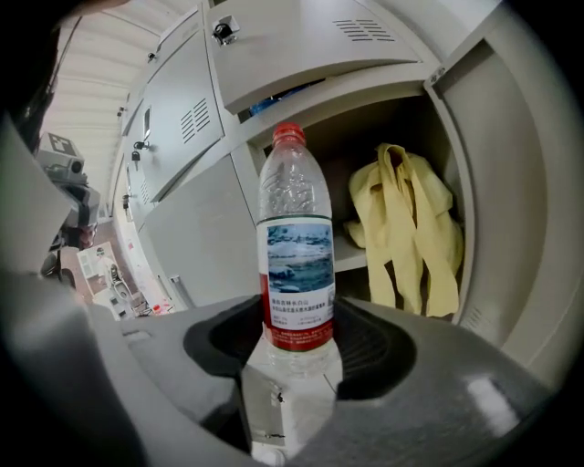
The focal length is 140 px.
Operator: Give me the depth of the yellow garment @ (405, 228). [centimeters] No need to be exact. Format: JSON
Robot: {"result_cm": 18}
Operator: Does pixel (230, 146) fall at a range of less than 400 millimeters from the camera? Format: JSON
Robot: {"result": true}
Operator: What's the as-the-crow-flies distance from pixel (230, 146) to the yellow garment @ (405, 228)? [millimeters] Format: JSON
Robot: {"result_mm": 283}
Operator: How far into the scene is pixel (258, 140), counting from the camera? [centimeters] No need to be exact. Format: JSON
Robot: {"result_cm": 16}
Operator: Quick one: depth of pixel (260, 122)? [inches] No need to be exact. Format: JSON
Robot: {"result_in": 6}
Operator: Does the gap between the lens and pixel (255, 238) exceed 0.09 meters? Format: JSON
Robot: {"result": true}
